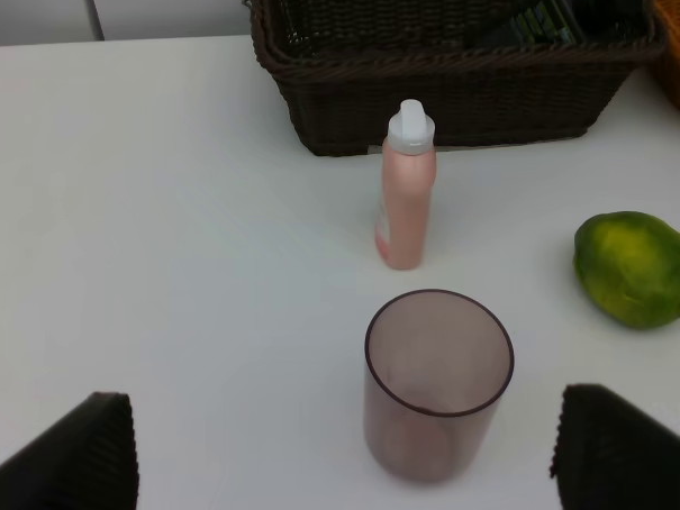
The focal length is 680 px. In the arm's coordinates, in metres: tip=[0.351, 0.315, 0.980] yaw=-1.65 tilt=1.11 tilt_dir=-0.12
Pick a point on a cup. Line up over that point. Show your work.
Cup: at (438, 352)
Going straight down, the gripper lands: below the picture
Error right in the picture ~ 0.073 m
Error up in the picture ~ 0.137 m
Picture right, in the arm's axes = (cos(yaw), sin(yaw)) = (cos(-1.65), sin(-1.65)) = (-0.079, -0.997)
Picture up, in the arm's axes = (-sin(yaw), cos(yaw)) = (0.997, -0.079)
Move = error right * picture right + error up * picture up = 0.073 * (-0.079, -0.997) + 0.137 * (0.997, -0.079) = (0.131, -0.084) m
Goal = tip + move = (0.351, 0.315) + (0.131, -0.084) = (0.482, 0.231) m
Distance to move = sqrt(0.131**2 + (-0.084)**2) = 0.156 m
Lined up already (within 0.02 m)? 0.156 >= 0.02, so no
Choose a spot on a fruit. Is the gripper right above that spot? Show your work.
Fruit: at (626, 262)
Going straight down, the gripper lands: below the picture
Error right in the picture ~ 0.193 m
Error up in the picture ~ 0.200 m
Picture right, in the arm's axes = (cos(yaw), sin(yaw)) = (cos(-1.65), sin(-1.65)) = (-0.079, -0.997)
Picture up, in the arm's axes = (-sin(yaw), cos(yaw)) = (0.997, -0.079)
Move = error right * picture right + error up * picture up = 0.193 * (-0.079, -0.997) + 0.200 * (0.997, -0.079) = (0.184, -0.208) m
Goal = tip + move = (0.351, 0.315) + (0.184, -0.208) = (0.535, 0.107) m
Distance to move = sqrt(0.184**2 + (-0.208)**2) = 0.278 m
Lined up (within 0.02 m)? 0.278 >= 0.02, so no
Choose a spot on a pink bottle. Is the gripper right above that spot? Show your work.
Pink bottle: at (408, 151)
Going straight down, the gripper lands: below the picture
Error right in the picture ~ 0.060 m
Error up in the picture ~ 0.248 m
Picture right, in the arm's axes = (cos(yaw), sin(yaw)) = (cos(-1.65), sin(-1.65)) = (-0.079, -0.997)
Picture up, in the arm's axes = (-sin(yaw), cos(yaw)) = (0.997, -0.079)
Move = error right * picture right + error up * picture up = 0.060 * (-0.079, -0.997) + 0.248 * (0.997, -0.079) = (0.243, -0.079) m
Goal = tip + move = (0.351, 0.315) + (0.243, -0.079) = (0.594, 0.236) m
Distance to move = sqrt(0.243**2 + (-0.079)**2) = 0.256 m
Lined up (within 0.02 m)? 0.256 >= 0.02, so no
